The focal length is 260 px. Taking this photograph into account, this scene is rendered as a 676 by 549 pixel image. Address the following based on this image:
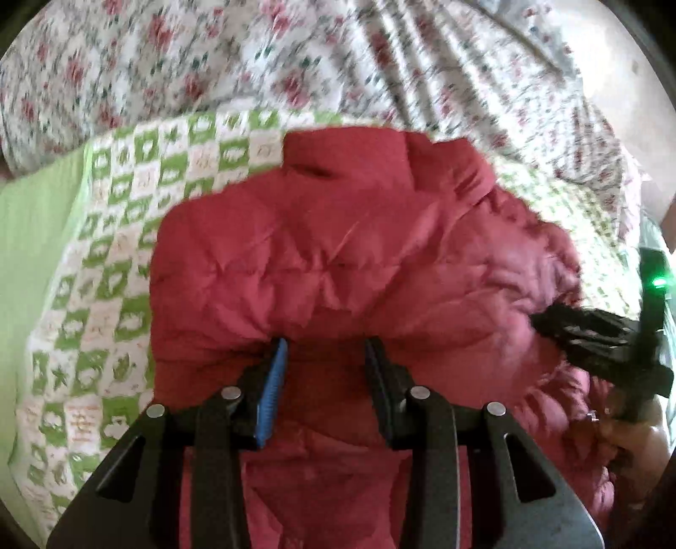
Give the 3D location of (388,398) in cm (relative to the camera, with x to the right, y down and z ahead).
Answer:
(2.1, 4.0, 7.7)

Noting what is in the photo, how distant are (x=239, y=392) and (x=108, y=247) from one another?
10.24 inches

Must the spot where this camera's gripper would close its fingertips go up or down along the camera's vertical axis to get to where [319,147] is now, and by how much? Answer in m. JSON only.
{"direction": "up", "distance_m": 0.154}

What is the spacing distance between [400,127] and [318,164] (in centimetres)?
20.8

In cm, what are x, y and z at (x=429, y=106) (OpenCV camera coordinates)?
(15.8, -25.9, 31.4)

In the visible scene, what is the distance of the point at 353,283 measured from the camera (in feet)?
0.42

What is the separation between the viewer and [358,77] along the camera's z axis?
264 millimetres

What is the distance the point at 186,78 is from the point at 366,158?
0.25 meters

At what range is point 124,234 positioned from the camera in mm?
222

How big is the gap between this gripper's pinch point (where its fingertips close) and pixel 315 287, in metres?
0.03

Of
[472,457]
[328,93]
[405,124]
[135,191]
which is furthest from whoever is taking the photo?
[405,124]

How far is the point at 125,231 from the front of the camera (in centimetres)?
22.5

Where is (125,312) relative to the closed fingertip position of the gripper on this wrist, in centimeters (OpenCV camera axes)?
(-17.6, -0.3, 4.7)

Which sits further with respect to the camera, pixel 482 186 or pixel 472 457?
pixel 482 186

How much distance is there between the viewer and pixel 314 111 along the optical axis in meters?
0.29

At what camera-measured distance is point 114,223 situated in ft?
0.75

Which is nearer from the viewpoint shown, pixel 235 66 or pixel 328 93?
pixel 235 66

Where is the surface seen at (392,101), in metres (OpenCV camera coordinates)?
(0.095, -0.248, 0.301)

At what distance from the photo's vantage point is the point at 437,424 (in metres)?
0.06

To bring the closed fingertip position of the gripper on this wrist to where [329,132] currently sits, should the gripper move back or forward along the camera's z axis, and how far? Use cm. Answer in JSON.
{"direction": "forward", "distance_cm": 10.5}

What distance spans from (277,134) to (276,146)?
0.02m

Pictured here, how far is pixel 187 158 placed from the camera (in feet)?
0.88

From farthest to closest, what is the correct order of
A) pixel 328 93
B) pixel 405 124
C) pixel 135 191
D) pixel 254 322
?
pixel 405 124 > pixel 328 93 > pixel 135 191 > pixel 254 322

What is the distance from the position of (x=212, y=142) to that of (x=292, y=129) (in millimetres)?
101

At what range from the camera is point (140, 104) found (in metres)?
0.22

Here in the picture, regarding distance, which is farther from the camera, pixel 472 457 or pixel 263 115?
pixel 263 115

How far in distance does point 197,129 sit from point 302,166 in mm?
167
